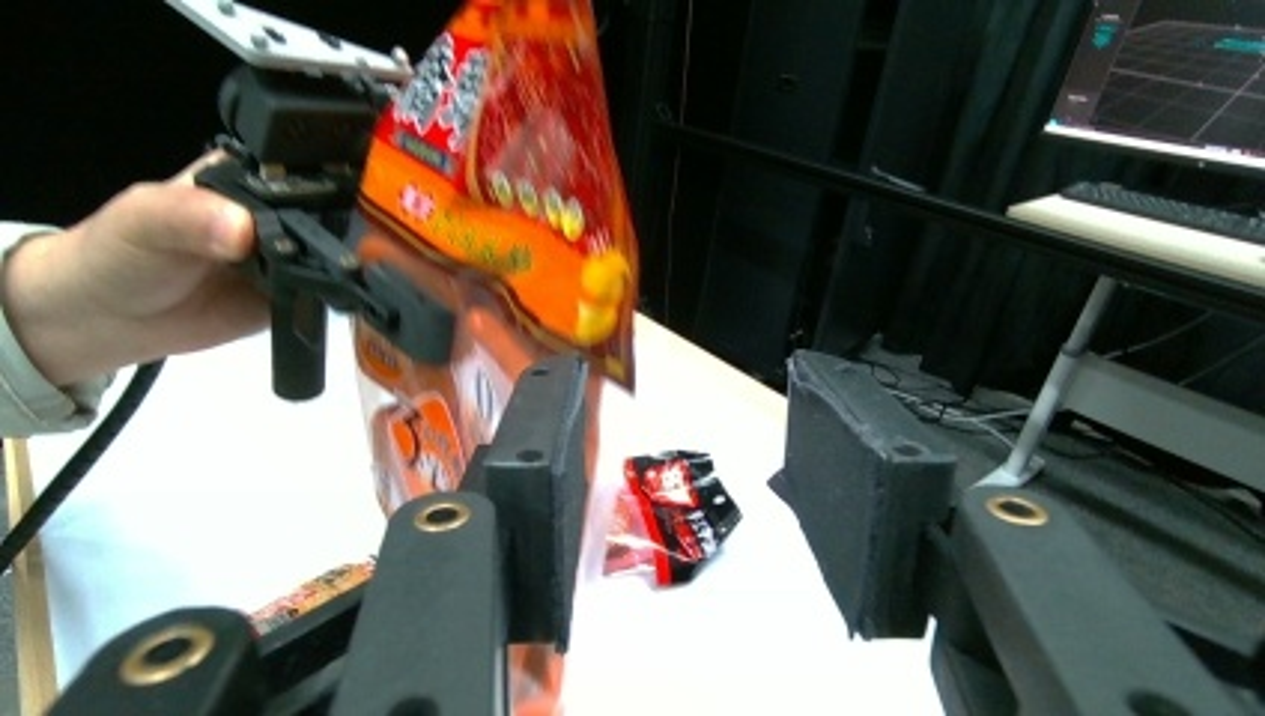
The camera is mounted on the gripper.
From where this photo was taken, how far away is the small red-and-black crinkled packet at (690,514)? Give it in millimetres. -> 449
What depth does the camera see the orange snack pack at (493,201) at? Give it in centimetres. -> 17.6
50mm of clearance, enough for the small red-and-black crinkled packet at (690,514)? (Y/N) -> N.
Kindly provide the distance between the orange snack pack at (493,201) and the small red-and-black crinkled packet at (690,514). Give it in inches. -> 12.7
